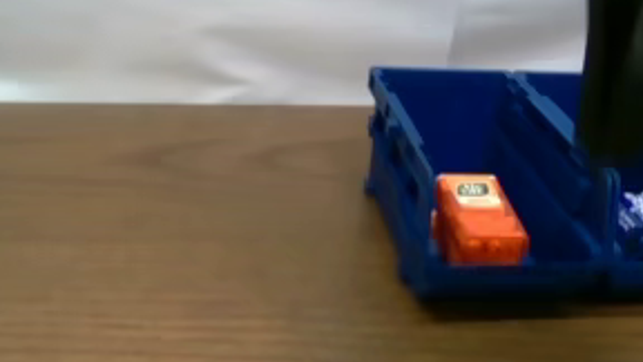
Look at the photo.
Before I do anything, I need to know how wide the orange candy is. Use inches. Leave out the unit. 1.8
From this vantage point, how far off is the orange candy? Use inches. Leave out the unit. 15.7
